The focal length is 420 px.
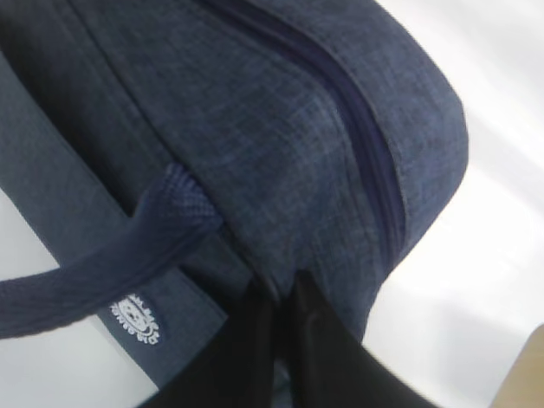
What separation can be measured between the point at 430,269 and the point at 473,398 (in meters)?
0.09

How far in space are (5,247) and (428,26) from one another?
0.43 metres

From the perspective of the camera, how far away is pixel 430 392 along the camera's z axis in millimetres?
302

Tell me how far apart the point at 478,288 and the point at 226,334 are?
0.31 m

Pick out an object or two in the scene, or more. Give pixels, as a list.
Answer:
- logo (135,318)

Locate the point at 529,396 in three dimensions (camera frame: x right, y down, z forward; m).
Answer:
(0.187, 0.139, 0.315)

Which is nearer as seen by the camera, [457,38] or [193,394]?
[193,394]

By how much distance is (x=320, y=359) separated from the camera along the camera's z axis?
7.6 cm

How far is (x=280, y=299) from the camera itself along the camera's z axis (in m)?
0.10

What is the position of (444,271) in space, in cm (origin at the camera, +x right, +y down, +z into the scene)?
(13.6, 5.3, 34.0)

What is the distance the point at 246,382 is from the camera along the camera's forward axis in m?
0.07

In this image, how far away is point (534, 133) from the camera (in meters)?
0.43

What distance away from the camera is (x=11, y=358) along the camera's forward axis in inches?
9.90

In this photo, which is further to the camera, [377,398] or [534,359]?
[534,359]

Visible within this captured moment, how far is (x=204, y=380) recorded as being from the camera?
7.0 cm

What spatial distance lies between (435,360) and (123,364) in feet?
0.70

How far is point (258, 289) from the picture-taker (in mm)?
103

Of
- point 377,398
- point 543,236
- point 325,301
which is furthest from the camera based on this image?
point 543,236
